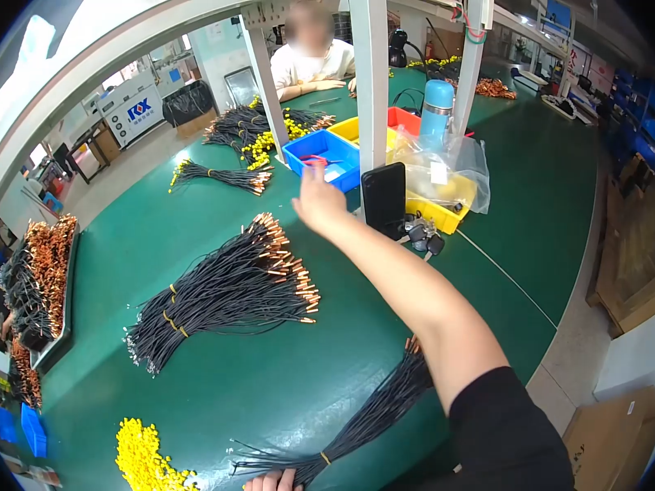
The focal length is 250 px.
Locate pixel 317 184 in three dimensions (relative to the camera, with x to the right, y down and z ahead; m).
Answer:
(-0.016, -0.100, 0.400)

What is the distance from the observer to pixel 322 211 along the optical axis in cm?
36.5

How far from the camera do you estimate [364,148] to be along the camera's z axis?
0.35m

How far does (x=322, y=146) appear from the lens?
2.177 feet

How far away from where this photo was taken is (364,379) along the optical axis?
1.128 feet

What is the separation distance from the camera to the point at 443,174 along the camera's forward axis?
46.5cm

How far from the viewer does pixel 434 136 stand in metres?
0.47

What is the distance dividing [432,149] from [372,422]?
0.52 metres

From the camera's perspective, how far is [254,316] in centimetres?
41.4

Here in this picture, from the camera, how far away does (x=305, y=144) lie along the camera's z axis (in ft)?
2.07

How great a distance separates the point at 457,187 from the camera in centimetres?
49.2

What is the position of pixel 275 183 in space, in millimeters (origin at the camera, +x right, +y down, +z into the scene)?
(-133, -160, 620)

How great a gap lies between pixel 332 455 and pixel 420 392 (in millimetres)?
161

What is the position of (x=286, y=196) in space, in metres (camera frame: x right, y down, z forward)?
(-0.099, -0.118, 0.593)

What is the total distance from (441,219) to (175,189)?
0.76 m
